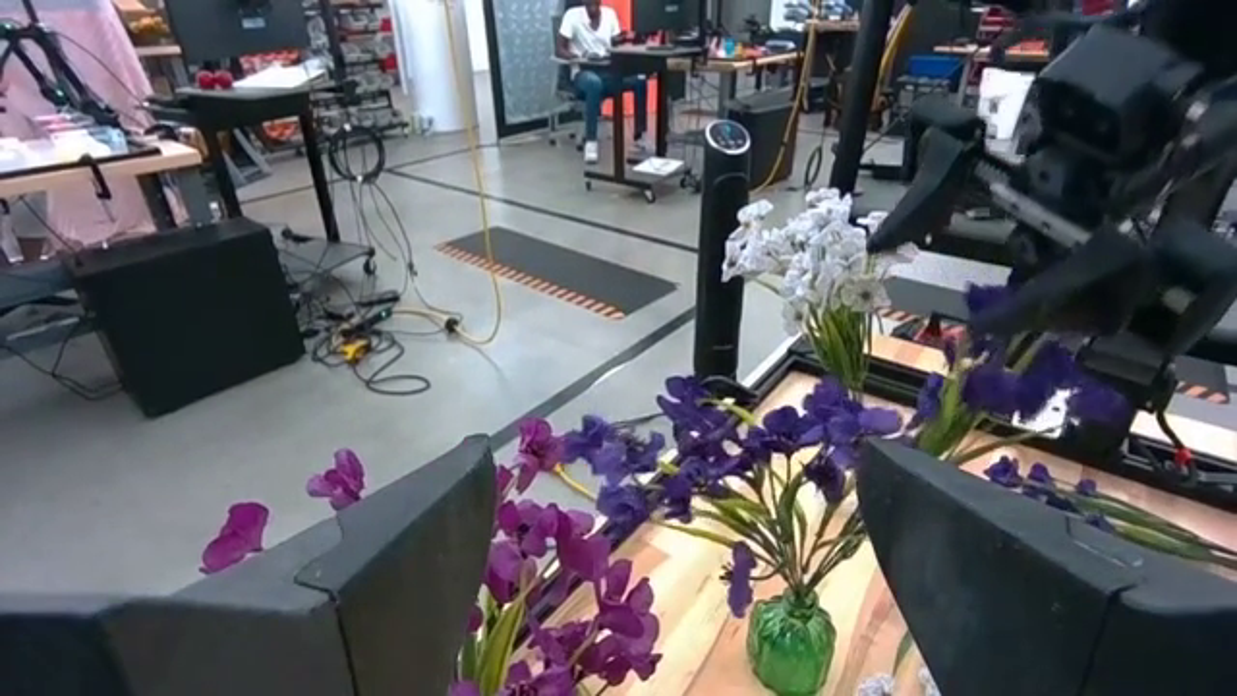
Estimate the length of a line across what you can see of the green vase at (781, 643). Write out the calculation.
True size ≈ 6.7 cm
Opposite edges: (747, 643), (834, 643)
Size in the image = 834 − 747 = 87 px
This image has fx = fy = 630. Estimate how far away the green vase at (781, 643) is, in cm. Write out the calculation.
Distance = focal length × true size ÷ size in the image = 630 × 6.7 ÷ 87 = 48.5 cm
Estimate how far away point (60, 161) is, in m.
2.00
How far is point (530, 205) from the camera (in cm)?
433.3
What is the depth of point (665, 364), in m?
2.55
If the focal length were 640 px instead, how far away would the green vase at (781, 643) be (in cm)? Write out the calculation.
Distance = focal length × true size ÷ size in the image = 640 × 6.7 ÷ 87 = 49.3 cm
